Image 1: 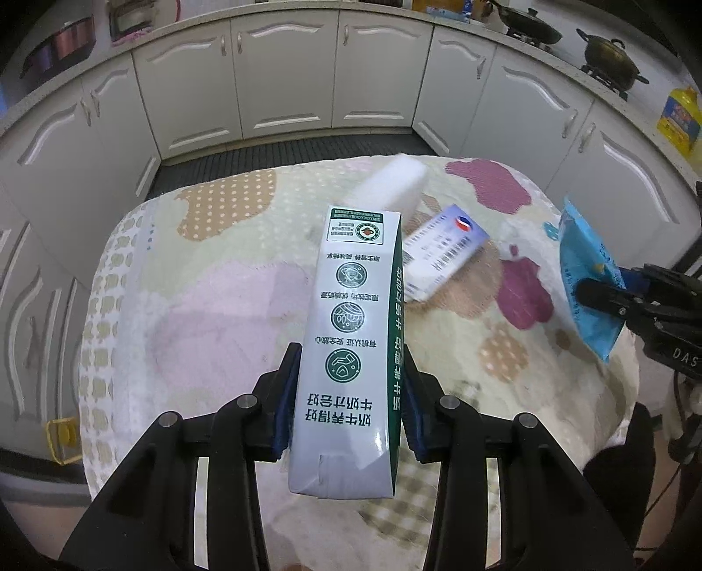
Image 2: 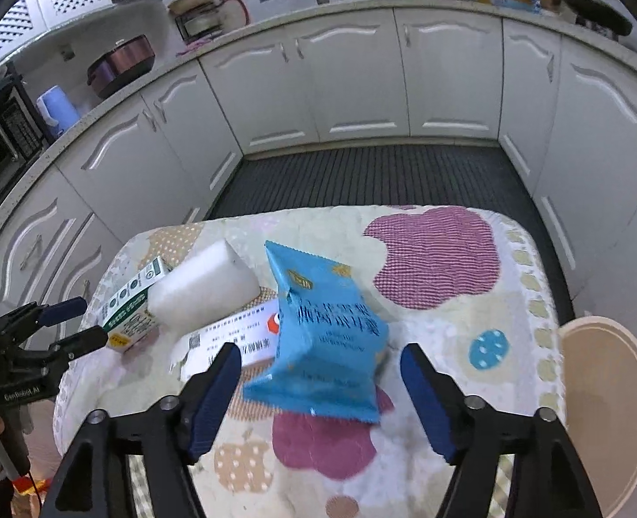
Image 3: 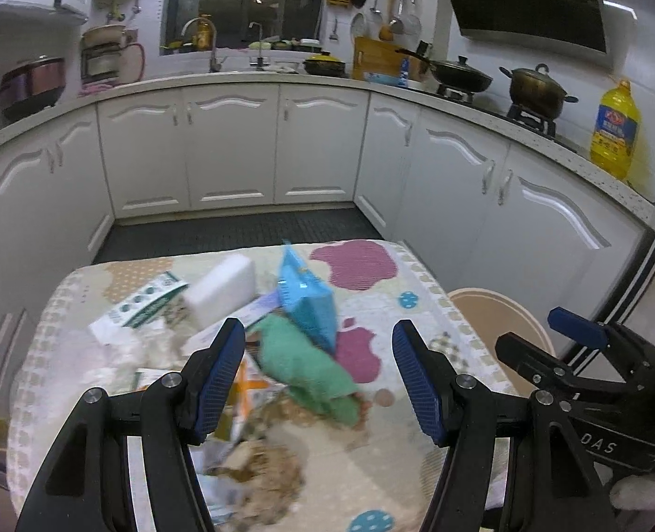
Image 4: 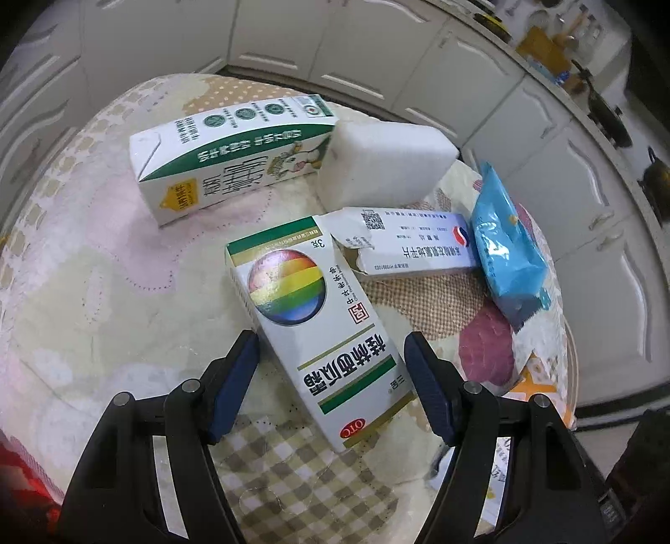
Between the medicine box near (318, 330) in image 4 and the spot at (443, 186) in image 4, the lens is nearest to the medicine box near (318, 330) in image 4.
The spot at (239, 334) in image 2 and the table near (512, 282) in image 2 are 9.0 inches apart.
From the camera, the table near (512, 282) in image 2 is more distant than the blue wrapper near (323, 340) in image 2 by 1.8 inches.
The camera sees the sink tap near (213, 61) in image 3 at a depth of 49.7 inches.
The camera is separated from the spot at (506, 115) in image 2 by 35.3 inches.
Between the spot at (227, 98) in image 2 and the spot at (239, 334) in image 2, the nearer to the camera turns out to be the spot at (239, 334) in image 2.
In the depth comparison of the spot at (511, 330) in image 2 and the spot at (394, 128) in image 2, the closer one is the spot at (511, 330) in image 2.
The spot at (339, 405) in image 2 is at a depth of 5.7 inches.
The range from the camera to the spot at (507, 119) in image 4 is 33.4 inches.
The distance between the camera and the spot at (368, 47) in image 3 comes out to 50.5 inches.
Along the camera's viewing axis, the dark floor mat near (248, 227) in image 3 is 55.9 inches out.
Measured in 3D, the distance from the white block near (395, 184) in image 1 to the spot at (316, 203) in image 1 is 3.7 inches.
